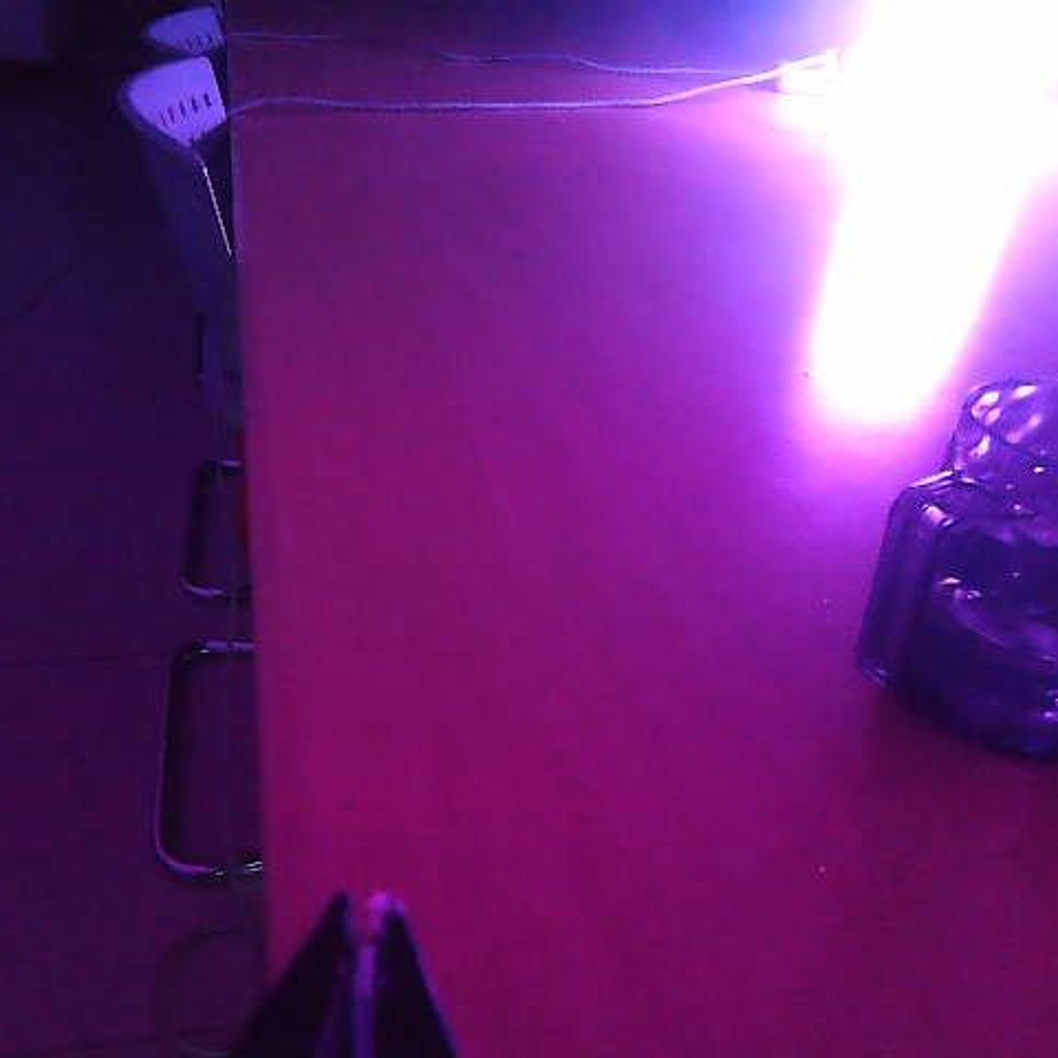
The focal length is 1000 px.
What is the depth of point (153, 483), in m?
2.102
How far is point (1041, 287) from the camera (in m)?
0.730
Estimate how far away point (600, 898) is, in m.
0.258
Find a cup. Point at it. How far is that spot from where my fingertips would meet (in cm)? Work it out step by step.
Where the fingertips would meet: at (359, 932), depth ≈ 9.5 cm
Cup: at (1017, 569), depth ≈ 28.5 cm
Forward = object depth - fingertip depth = 28.5 - 9.5 = 19.0 cm
Right of the fingertips ≈ 16.8 cm
Down from the fingertips ≈ -2.7 cm
Total distance = √(forward² + right² + down²) = √(19.0² + 16.8² + (-2.7)²) = 25.5 cm
